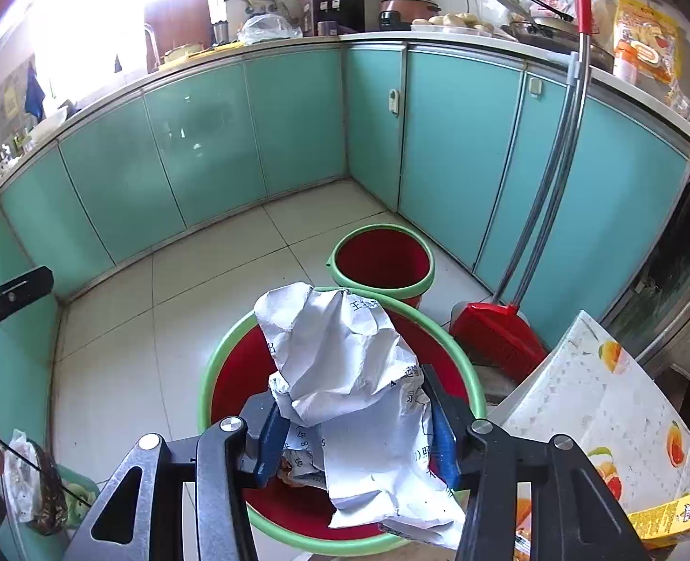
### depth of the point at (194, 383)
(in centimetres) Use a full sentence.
Seen from the camera, the point at (194, 383) lies at a depth of 71.1 centimetres.

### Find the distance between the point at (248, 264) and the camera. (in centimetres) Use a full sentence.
The point at (248, 264) sits 103.7 centimetres from the camera.

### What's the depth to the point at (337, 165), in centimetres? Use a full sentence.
The point at (337, 165) lies at roughly 136.3 centimetres from the camera.

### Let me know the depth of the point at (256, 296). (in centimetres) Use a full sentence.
The z-distance from the camera to the point at (256, 296) is 92.7 centimetres.

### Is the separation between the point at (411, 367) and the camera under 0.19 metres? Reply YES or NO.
YES

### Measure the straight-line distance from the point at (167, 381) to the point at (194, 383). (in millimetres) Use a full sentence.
The direct distance between the point at (167, 381) and the point at (194, 383) works out to 102 millimetres.

